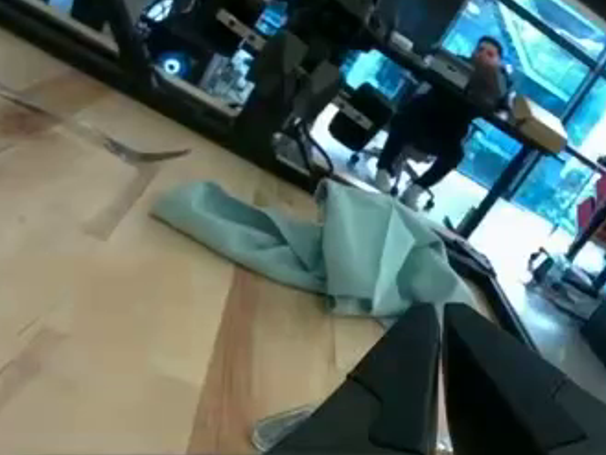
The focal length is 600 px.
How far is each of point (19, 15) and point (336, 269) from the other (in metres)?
0.483

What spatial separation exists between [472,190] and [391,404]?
4536 mm

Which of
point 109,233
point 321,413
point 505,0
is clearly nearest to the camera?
point 321,413

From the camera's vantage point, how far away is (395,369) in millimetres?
76

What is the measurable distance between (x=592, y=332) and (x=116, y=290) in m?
4.091

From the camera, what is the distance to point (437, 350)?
0.280 ft

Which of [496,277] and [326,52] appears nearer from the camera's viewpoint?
[326,52]

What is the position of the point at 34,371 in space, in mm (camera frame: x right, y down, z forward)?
(-128, 70, 312)

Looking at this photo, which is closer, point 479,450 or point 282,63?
point 479,450

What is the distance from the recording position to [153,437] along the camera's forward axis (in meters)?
0.311

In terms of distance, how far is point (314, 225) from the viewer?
1.870 ft

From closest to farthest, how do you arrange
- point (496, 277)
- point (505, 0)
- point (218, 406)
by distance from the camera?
point (218, 406) < point (496, 277) < point (505, 0)

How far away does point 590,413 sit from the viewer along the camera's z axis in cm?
6.1

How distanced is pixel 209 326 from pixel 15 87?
1.099ft

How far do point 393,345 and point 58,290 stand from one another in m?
0.329

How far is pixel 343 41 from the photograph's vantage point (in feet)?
1.814

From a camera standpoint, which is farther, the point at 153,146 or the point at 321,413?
the point at 153,146

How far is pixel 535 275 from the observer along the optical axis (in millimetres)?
4316

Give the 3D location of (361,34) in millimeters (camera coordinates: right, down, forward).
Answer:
(55, -175, 543)

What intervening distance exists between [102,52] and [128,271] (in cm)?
42.1

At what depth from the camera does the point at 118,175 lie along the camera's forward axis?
1.798 feet

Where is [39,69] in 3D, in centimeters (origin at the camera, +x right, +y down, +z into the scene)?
(-27.1, -16.5, 67.7)

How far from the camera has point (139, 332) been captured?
37.6 cm
